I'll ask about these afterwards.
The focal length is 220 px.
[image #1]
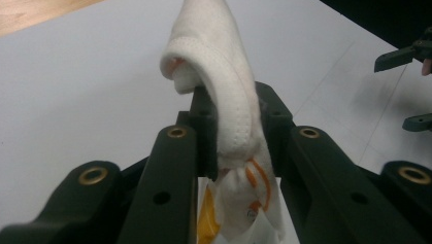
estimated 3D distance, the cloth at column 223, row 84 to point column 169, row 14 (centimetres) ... 27.9
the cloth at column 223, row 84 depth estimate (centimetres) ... 9.2
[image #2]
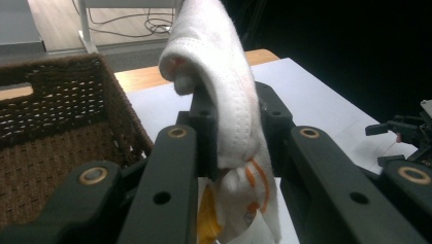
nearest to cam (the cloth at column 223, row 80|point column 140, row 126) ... cloth at column 223, row 80
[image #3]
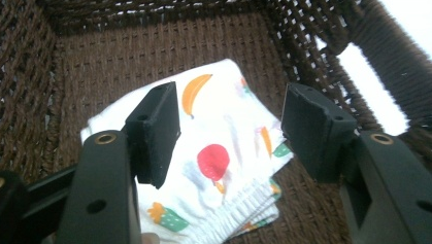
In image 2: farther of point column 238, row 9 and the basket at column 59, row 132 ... point column 238, row 9
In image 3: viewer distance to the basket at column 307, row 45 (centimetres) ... 21.5
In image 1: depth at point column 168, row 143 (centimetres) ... 7.3
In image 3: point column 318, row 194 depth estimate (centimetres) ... 19.4
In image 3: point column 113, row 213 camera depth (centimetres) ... 5.1
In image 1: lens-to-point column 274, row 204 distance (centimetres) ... 9.7
